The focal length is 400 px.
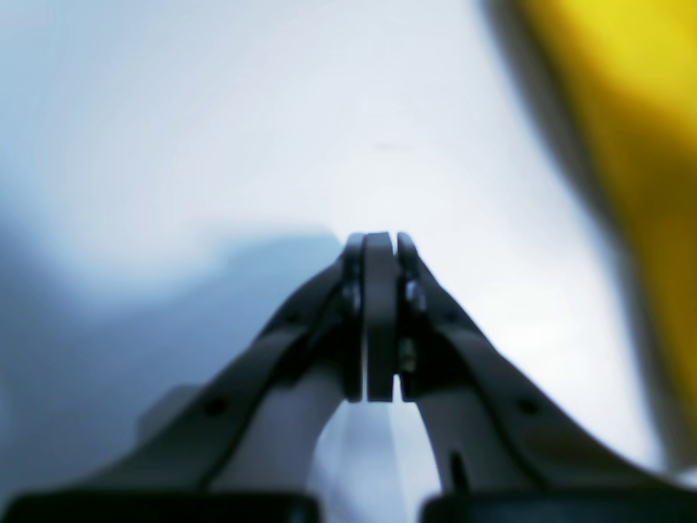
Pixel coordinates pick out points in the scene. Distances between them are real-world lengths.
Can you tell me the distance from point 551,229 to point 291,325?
10.0cm

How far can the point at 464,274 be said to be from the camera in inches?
5.11

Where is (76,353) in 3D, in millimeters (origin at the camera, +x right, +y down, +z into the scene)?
(-85, 29, 129)

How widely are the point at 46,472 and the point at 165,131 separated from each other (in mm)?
113

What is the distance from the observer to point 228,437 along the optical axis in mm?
58

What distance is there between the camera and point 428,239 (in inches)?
5.15

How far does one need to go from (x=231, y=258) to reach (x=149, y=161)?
0.132 ft

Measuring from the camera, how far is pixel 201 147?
0.427 feet

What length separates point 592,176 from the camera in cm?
13.6

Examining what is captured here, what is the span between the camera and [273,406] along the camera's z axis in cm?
6.8

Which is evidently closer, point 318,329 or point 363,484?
point 318,329

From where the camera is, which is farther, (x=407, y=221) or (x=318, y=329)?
(x=407, y=221)

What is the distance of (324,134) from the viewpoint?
5.18 inches

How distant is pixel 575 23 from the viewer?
0.13m

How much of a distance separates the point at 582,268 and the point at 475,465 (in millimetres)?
98

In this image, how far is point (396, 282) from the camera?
0.10m

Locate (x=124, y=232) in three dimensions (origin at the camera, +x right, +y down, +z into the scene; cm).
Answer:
(-7.0, -0.9, 12.8)

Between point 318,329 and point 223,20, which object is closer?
point 318,329

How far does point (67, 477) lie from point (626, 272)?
7.84 inches

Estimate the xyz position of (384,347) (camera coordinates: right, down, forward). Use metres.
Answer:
(0.009, 0.020, 0.092)

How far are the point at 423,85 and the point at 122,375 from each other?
5.36 inches
